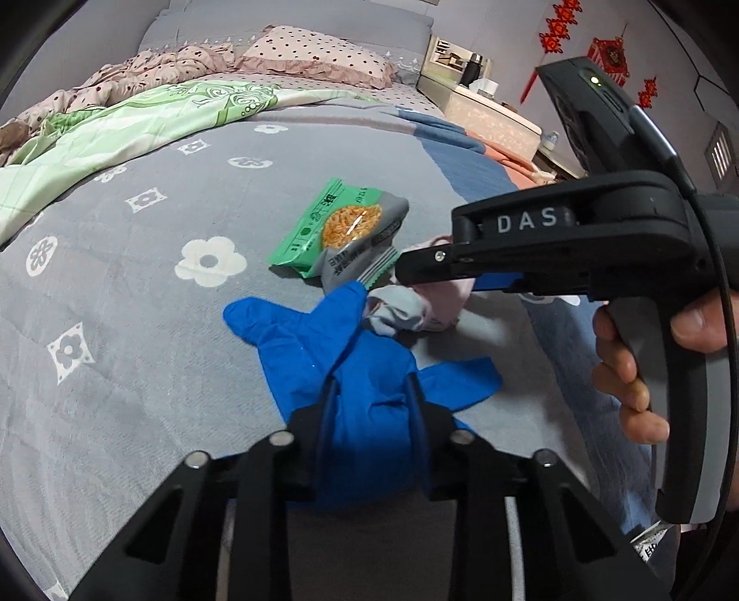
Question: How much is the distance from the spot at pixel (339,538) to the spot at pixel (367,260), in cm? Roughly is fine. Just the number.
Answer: 14

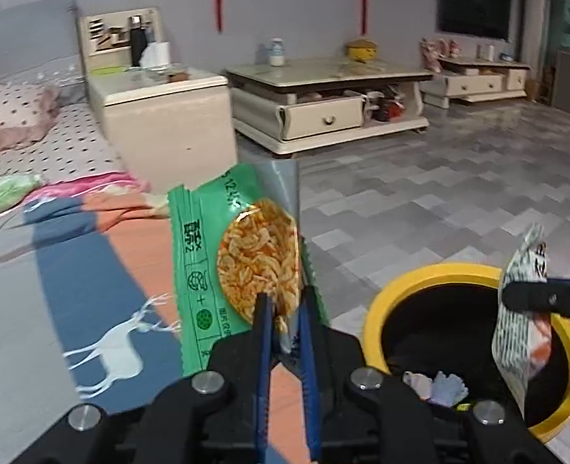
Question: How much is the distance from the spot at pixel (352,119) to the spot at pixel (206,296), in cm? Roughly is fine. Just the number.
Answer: 235

